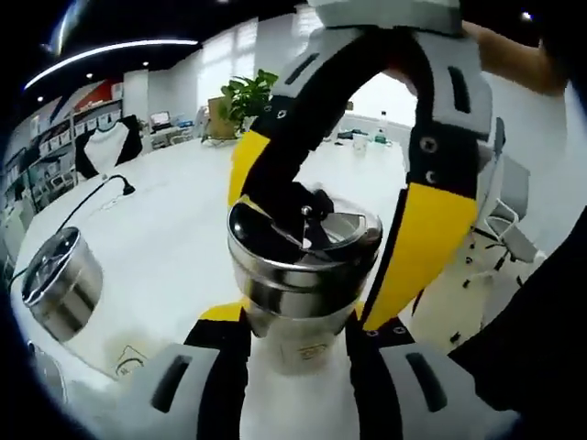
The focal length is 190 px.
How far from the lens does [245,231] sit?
6.2 cm

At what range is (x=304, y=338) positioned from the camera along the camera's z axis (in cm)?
7.5

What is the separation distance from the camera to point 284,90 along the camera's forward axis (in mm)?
77

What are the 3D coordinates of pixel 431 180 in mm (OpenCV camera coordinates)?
(36, -10, 43)

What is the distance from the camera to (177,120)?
2.62m

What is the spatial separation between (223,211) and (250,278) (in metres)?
0.26

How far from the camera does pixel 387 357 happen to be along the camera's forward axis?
0.05 m

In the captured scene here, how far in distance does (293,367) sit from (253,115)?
2.984ft

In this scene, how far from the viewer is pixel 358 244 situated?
63 mm

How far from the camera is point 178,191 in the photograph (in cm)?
36.2

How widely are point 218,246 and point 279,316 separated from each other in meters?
0.19

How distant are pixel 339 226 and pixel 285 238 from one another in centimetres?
2.1

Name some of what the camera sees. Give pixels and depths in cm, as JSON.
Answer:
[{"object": "white table", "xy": [165, 238], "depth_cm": 22.6}, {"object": "seasoning bottle", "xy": [303, 275], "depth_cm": 5.4}]

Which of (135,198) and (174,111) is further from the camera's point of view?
(174,111)

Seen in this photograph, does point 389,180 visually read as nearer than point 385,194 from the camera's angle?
No

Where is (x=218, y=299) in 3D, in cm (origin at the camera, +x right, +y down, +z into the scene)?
(-7.8, 7.7, 16.1)

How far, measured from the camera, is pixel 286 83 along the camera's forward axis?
3.09 inches

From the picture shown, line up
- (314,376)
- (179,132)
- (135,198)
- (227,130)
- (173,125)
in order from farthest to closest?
(173,125) → (179,132) → (227,130) → (135,198) → (314,376)
